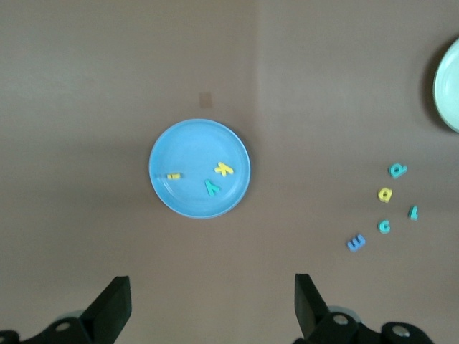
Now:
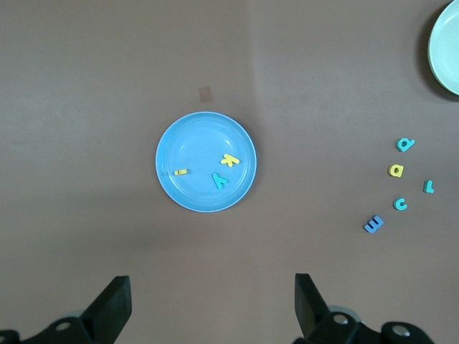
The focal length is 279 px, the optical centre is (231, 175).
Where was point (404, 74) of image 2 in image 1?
[407, 101]
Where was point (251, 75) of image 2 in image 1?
[254, 86]
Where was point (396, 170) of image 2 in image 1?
[385, 194]
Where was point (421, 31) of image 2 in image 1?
[430, 60]
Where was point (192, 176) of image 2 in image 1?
[185, 181]
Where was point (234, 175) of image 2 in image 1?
[227, 184]
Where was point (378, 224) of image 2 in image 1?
[360, 243]
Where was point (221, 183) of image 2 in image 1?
[213, 191]
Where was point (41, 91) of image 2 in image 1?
[35, 78]
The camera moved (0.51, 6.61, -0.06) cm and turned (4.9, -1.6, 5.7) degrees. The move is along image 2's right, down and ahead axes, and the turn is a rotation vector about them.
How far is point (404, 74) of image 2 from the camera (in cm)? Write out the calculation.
Match in image 1: (407, 101)
Lens distortion: small
With the camera's turn undone = (407, 101) rotated by (-4.9, 1.6, -5.7) degrees = (407, 108)
Parallax in y = 108 - 74 = 34 px
Pixels from centre = 108 - 175 = -67 px
Depth = (focal length × move down - pixels from centre × move ahead) / parallax = (279 × 6.61 - (-67) × (-0.06)) / 34 = (1844.19 - 4.02) / 34 = 1840.17 / 34 = 54.1 cm
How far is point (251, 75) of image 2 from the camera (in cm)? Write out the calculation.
Match in image 1: (254, 86)
Lens distortion: small
With the camera's turn undone = (254, 86) rotated by (-4.9, 1.6, -5.7) degrees = (254, 109)
Parallax in y = 109 - 75 = 34 px
Pixels from centre = 109 - 175 = -66 px
Depth = (focal length × move down - pixels from centre × move ahead) / parallax = (279 × 6.61 - (-66) × (-0.06)) / 34 = (1844.19 - 3.96) / 34 = 1840.23 / 34 = 54.1 cm
